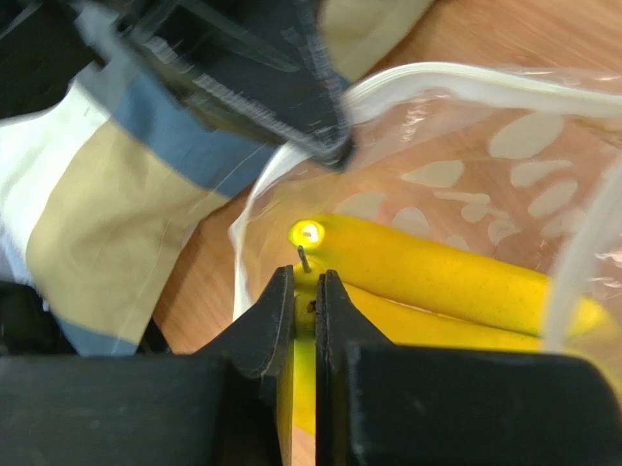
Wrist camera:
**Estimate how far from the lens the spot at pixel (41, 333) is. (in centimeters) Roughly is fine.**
40cm

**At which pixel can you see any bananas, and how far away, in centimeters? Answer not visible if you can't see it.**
(440, 281), 17cm

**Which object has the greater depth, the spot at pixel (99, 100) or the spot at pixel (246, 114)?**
The spot at pixel (99, 100)

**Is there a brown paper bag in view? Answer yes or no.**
No

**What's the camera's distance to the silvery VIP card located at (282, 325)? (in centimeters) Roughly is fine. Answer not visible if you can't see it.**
not visible

